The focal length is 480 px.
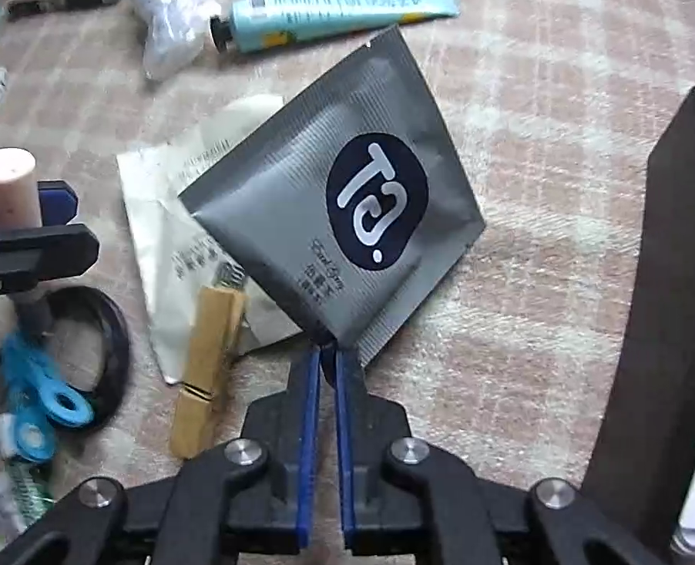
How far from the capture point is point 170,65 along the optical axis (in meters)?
0.200

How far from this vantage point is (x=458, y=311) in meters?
0.153

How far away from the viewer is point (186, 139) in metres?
0.190

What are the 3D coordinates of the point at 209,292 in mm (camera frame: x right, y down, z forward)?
(-45, 4, 150)

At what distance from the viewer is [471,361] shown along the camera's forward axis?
0.148m

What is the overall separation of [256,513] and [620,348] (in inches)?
5.02

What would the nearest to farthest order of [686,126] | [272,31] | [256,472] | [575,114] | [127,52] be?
[256,472] < [686,126] < [575,114] < [272,31] < [127,52]

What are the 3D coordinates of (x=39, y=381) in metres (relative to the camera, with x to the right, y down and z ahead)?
(-0.114, 0.040, 0.148)

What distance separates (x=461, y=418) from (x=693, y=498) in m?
0.078

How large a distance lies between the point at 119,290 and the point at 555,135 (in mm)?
182

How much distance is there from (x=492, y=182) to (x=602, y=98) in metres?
0.064

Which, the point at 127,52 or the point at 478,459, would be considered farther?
the point at 127,52

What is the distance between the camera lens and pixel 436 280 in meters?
0.144

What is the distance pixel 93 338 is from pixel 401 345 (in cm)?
12.2

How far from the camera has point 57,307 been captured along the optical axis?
0.590 ft

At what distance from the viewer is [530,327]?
0.482 ft

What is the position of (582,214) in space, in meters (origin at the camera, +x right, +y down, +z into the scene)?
(0.084, -0.022, 0.153)

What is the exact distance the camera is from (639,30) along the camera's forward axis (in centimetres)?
16.8

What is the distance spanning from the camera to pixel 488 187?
0.162 metres

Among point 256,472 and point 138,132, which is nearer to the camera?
point 256,472

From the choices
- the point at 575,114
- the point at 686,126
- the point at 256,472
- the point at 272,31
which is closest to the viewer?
the point at 256,472

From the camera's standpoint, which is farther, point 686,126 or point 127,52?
point 127,52

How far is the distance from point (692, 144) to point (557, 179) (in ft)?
0.179
